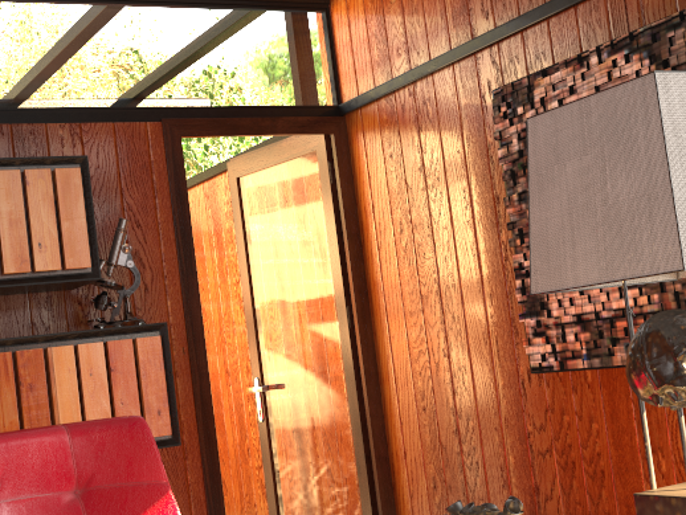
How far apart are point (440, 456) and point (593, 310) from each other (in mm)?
1029

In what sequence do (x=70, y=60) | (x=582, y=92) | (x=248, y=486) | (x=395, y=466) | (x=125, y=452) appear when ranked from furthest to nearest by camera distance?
(x=248, y=486)
(x=395, y=466)
(x=70, y=60)
(x=582, y=92)
(x=125, y=452)

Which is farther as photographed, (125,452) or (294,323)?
(294,323)

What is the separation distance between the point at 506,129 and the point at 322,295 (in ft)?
4.17

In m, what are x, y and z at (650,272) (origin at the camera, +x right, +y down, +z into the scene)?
(0.42, 0.02, 1.61)

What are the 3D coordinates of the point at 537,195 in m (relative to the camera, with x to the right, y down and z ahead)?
(0.30, -0.10, 1.82)

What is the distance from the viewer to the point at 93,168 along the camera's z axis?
155 inches

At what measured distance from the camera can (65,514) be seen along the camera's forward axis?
266 cm

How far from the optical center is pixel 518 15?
3.57 meters

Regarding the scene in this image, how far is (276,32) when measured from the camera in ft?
14.4

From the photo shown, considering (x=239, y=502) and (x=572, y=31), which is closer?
(x=572, y=31)

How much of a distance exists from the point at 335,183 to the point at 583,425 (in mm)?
1492

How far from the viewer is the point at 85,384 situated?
3.50 meters

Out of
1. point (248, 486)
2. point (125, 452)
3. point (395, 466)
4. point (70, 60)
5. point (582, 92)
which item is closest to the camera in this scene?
point (125, 452)

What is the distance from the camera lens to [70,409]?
11.4 feet

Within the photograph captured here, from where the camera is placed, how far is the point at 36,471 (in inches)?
105

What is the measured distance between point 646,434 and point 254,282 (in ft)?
10.3

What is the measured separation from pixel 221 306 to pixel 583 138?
13.0ft

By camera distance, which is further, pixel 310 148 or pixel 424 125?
pixel 310 148

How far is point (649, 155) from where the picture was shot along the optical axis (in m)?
1.62

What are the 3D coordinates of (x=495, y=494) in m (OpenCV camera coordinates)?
(0.49, 0.77, 3.82)

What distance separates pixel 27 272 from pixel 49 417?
1.44ft

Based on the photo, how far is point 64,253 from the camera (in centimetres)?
353
